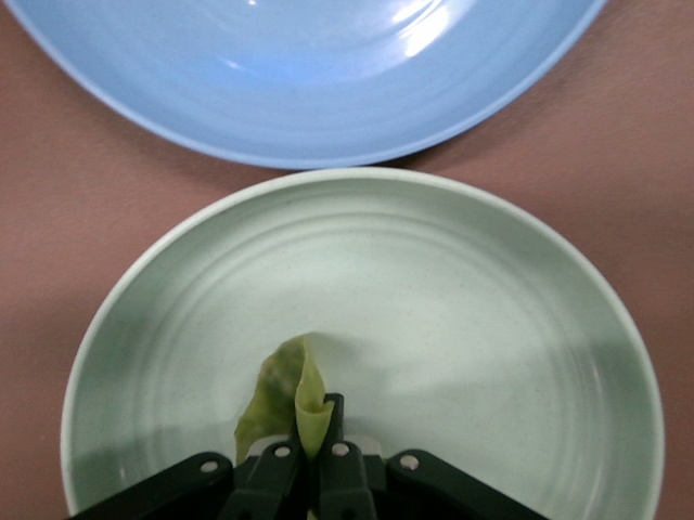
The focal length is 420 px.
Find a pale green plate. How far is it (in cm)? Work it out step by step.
Location: (488, 326)
Edges: (84, 339), (644, 346)
Apparent size = sqrt((644 - 84)^2 + (346 - 339)^2) = 560 px
Physical size ≈ 17.7 cm
Distance = focal length * physical size / apparent size = 420 * 17.7 / 560 = 13.3 cm
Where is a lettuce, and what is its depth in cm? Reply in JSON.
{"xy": [284, 395], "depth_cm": 14.3}
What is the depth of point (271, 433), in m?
0.140
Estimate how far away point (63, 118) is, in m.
0.150
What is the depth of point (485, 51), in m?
0.125
